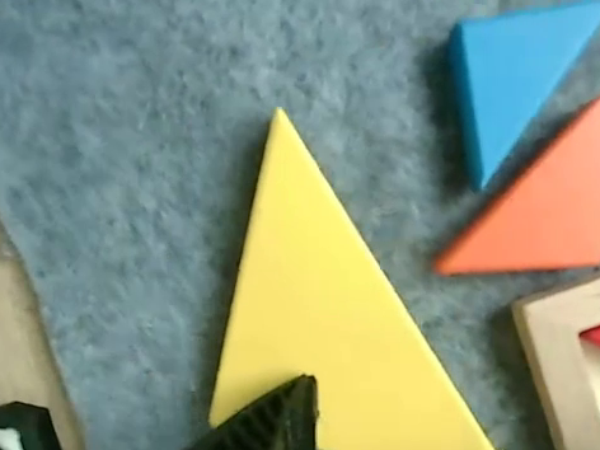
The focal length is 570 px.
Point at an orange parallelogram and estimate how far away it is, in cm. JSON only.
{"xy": [593, 183], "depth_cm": 11.5}
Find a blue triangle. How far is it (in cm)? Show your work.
Location: (511, 68)
Edge pixels: (454, 27), (550, 95)
Size in pixels = sqrt((550 - 454)^2 + (95 - 27)^2) = 118 px
Actual size ≈ 2.3 cm
Distance = focal length * actual size / size in pixels = 570 * 2.3 / 118 = 11.1 cm
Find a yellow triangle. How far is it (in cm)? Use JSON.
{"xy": [326, 355], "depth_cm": 12.2}
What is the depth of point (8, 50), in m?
0.114
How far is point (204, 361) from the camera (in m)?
0.124
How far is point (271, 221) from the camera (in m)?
0.117
